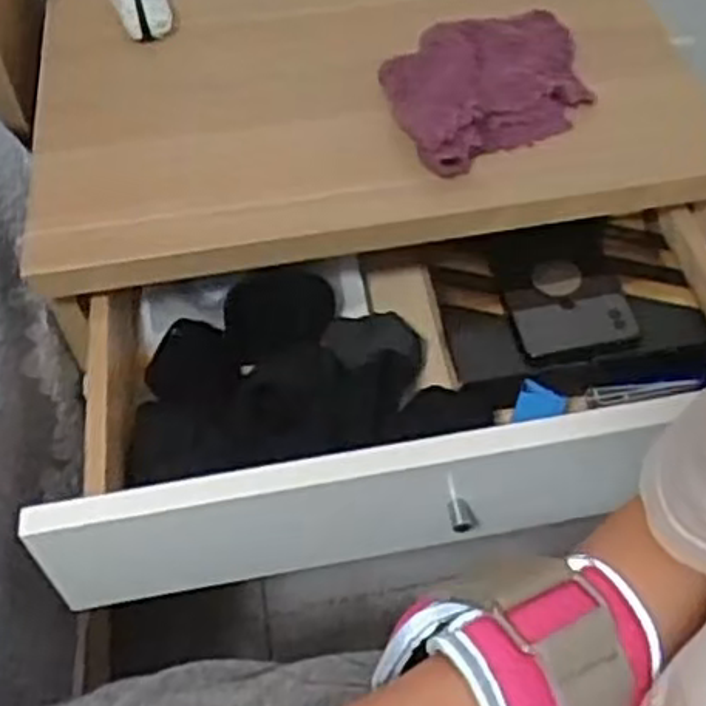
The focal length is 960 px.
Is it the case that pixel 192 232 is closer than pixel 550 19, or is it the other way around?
pixel 192 232

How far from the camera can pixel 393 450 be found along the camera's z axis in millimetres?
559

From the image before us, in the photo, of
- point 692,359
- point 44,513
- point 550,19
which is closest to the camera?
point 44,513

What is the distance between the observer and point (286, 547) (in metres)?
0.61

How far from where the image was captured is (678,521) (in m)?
0.35

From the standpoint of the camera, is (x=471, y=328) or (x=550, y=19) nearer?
(x=471, y=328)

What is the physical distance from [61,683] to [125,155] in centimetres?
36.6

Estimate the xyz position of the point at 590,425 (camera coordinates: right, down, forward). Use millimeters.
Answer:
(141, 43, 559)

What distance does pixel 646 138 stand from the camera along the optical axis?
2.283 ft

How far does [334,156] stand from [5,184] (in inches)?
9.16

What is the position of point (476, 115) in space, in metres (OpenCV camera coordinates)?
(0.086, -0.165, 0.661)

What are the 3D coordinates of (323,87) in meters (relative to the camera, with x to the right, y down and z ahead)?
(-0.022, -0.207, 0.748)

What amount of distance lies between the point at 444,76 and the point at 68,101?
28.6 centimetres

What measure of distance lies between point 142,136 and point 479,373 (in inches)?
11.95

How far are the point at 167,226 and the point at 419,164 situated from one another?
0.18m

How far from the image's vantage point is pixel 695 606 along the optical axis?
1.195 feet

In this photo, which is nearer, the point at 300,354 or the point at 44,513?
the point at 44,513

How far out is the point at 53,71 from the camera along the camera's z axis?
2.474 ft

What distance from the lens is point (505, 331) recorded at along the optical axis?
67.6 centimetres

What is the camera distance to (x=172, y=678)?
0.54m

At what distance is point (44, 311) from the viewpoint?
0.69 m

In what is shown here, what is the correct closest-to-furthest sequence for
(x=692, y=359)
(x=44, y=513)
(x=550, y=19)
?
(x=44, y=513) < (x=692, y=359) < (x=550, y=19)

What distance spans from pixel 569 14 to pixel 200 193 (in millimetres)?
336
